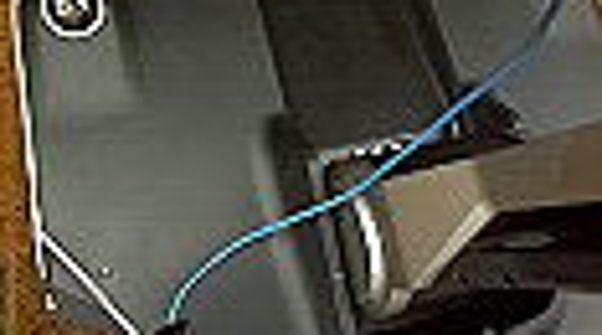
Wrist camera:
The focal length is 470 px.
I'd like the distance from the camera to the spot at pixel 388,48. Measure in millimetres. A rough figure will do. 498 millimeters.
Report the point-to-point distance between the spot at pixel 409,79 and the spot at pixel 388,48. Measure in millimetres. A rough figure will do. 39 millimeters.
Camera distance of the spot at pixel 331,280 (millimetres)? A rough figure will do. 377 millimeters.
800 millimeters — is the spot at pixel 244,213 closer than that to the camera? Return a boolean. True
